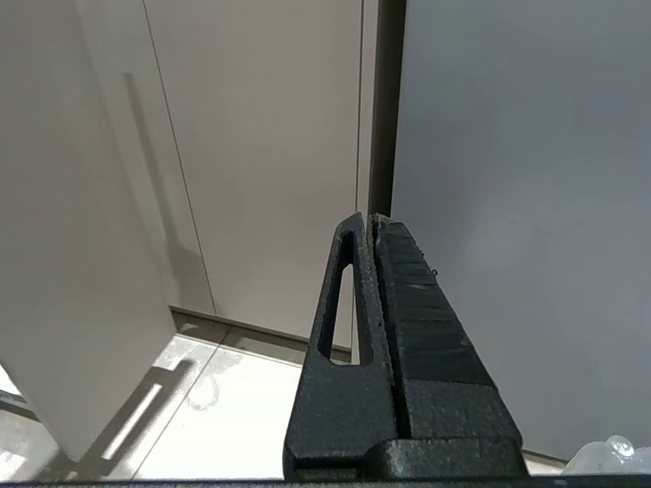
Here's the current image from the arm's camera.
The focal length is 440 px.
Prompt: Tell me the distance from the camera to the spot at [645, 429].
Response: Around 628 millimeters

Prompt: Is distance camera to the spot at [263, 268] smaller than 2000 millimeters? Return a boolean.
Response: True

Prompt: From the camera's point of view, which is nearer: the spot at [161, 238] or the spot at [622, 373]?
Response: The spot at [622, 373]

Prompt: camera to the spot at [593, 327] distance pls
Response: Around 566 millimeters

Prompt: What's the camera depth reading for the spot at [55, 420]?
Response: Around 614 millimeters

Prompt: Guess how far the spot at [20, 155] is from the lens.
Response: Around 505 millimeters

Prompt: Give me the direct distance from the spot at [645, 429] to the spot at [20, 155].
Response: Around 913 millimeters

